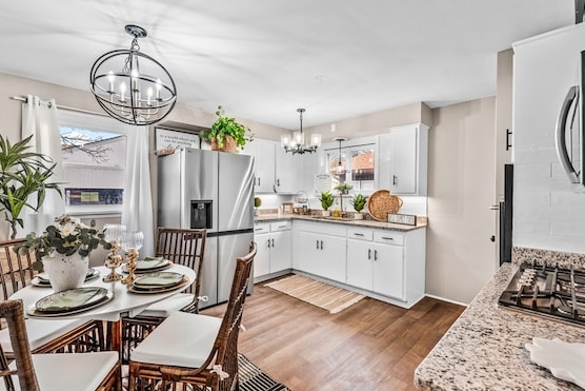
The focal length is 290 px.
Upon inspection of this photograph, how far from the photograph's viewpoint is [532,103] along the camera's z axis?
5.85ft

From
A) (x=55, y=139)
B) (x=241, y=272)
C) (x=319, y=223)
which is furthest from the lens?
(x=319, y=223)

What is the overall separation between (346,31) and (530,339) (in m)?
1.93

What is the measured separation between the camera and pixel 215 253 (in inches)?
133

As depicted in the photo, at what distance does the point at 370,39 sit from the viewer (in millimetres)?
2071

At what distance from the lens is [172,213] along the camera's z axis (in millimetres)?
3293

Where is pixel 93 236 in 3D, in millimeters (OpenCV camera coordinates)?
(-1088, 223, 1553)

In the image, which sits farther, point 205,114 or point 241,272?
point 205,114

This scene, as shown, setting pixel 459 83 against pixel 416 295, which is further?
pixel 416 295

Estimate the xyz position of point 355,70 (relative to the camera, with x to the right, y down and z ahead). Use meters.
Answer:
(0.56, -1.13, 2.60)

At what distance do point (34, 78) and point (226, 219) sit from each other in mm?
2353

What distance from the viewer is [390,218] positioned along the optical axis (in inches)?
157

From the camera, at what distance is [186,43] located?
2106 mm

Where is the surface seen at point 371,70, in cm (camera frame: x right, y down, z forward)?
(71, -113, 260)

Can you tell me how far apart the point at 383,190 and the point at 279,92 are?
1.99 meters

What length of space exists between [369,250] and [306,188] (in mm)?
1784

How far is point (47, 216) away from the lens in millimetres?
2756

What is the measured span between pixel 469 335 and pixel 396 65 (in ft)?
7.50

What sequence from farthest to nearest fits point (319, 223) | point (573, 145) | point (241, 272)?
point (319, 223) → point (573, 145) → point (241, 272)

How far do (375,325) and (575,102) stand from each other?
2.43 m

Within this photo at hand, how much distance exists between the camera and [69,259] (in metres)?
1.49

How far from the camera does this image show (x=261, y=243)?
13.6ft
